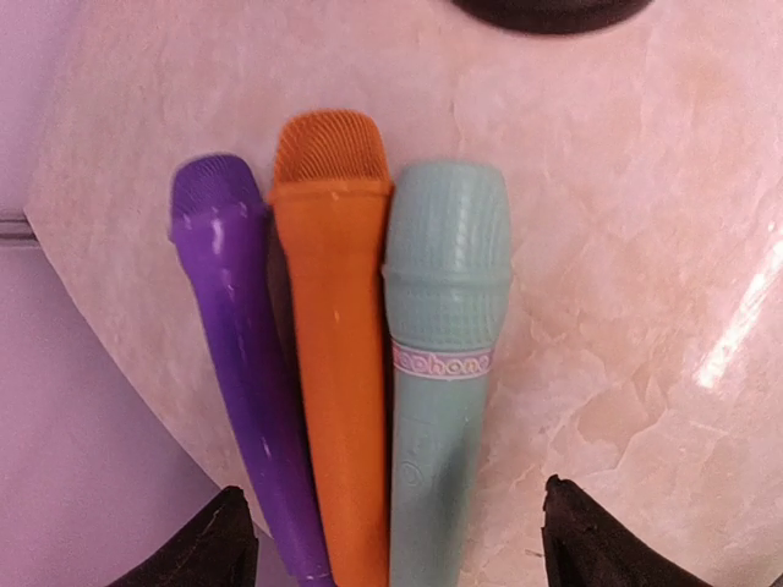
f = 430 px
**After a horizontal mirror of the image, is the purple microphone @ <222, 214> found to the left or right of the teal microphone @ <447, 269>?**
right

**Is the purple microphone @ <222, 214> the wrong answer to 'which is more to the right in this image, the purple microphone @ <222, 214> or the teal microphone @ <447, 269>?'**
yes

